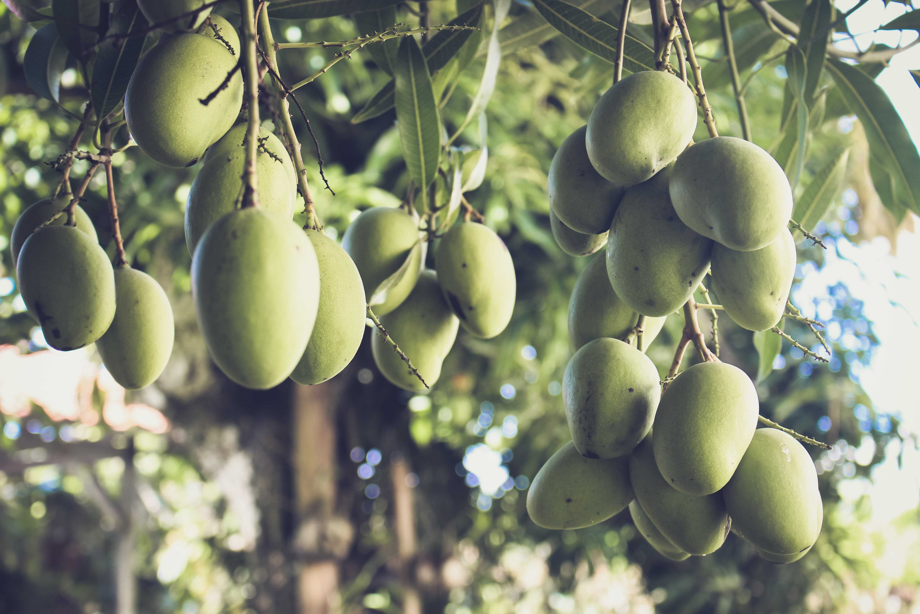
what depth is the green leaf @ (418, 114) at
A rough figure will do. -> approximately 32 inches
Which is nearer to us in this shot, the bunch of fruit @ (652, 278) or the mango leaf @ (45, 62)? -> the bunch of fruit
Work out how far the small green fruit @ (609, 398) is from the camera's viewpoint. A rough figure will do. -> approximately 28 inches
For the green mango @ (256, 295) and the point at (331, 334), which is farther from the camera? -> the point at (331, 334)
The point at (58, 266) is how far from the camera? A rough figure will do. -> approximately 27 inches
What depth would a depth sensor at the camera report for the point at (161, 332)? A rough figure will do. -> approximately 29 inches
How much distance lies between the small green fruit @ (609, 398) and the mango leaf @ (45, 62), point to point? A rough figure will do. -> approximately 24 inches
What distance is the point at (50, 51) from the camera at? A rough figure will do. -> approximately 33 inches
